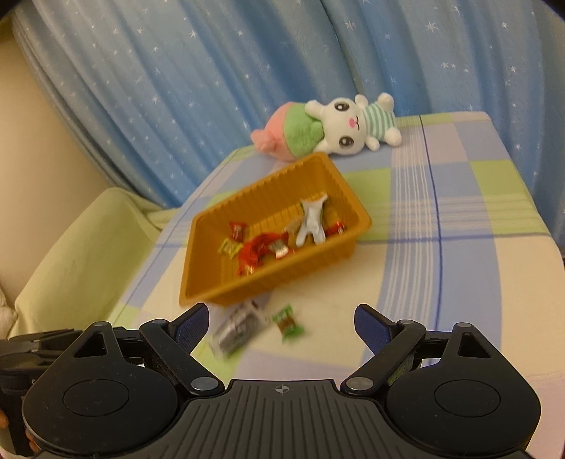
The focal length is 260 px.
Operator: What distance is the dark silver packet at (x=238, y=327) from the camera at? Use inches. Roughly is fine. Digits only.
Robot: 13
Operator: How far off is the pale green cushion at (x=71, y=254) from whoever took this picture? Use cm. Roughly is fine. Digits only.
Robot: 102
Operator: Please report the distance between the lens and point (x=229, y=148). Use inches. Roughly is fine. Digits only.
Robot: 38
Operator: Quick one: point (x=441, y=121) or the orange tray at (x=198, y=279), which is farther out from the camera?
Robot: point (x=441, y=121)
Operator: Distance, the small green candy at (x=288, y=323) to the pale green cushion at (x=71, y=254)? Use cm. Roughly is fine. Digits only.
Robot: 128
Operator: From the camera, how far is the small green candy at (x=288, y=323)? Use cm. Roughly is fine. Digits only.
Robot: 31
